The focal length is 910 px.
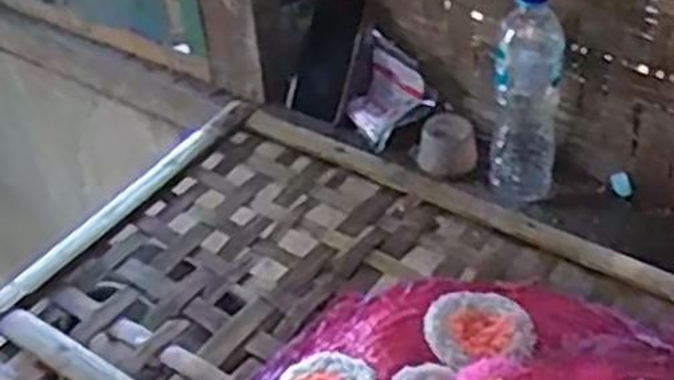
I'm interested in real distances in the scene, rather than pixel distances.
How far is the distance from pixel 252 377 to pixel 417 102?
0.43 m

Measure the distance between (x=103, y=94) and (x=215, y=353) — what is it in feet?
1.96

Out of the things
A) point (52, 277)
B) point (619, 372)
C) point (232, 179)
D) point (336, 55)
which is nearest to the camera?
point (619, 372)

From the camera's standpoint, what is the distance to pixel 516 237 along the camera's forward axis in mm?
750

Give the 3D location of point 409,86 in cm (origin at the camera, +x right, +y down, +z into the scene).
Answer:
(8.1, -11.5, 99.8)

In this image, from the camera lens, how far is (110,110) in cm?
121.1

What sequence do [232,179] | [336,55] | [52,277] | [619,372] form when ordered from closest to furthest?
1. [619,372]
2. [52,277]
3. [232,179]
4. [336,55]

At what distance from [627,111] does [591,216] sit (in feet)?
0.36

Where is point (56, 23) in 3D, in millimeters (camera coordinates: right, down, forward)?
(-371, -222, 1215)

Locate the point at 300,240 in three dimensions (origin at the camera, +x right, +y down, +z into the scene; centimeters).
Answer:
(-3.0, 4.1, 76.3)

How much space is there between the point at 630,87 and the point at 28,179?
1025mm

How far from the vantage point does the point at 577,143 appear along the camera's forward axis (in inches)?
36.21

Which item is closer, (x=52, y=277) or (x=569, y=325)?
(x=569, y=325)

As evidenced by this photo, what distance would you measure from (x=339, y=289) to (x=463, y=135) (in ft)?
0.96

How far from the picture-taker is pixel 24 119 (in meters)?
1.40

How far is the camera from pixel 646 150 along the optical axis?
0.88m

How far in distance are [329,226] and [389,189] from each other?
6.5 centimetres

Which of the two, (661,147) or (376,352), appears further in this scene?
(661,147)

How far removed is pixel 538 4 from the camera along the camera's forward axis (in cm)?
81.0

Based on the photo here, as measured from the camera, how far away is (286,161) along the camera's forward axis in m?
0.82

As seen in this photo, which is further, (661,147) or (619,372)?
(661,147)

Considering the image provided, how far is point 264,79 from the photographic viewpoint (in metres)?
1.05

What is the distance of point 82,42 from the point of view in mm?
1174
